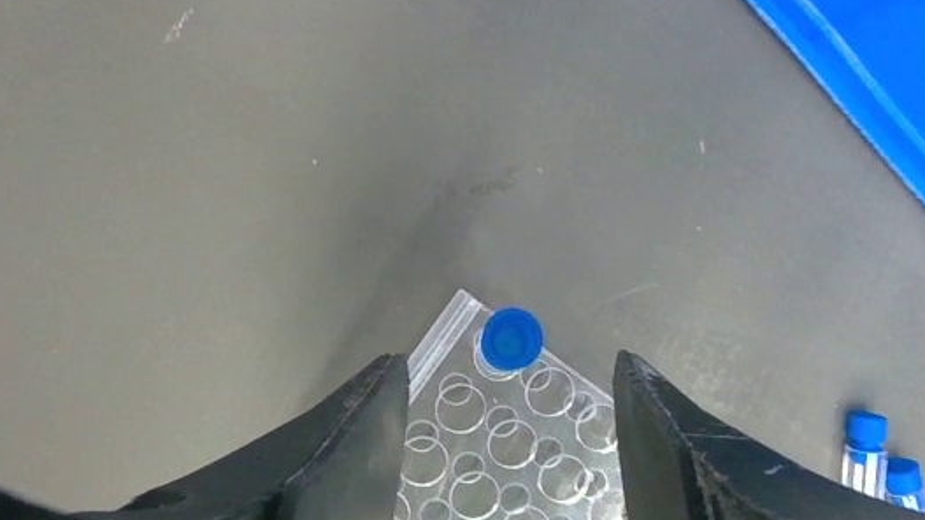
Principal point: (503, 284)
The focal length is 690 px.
I need the 3D location of the blue-capped test tube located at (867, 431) in the camera's coordinate frame (x right, y down, z forward). What is it in centimeters? (12.8, 5.2, 23.9)
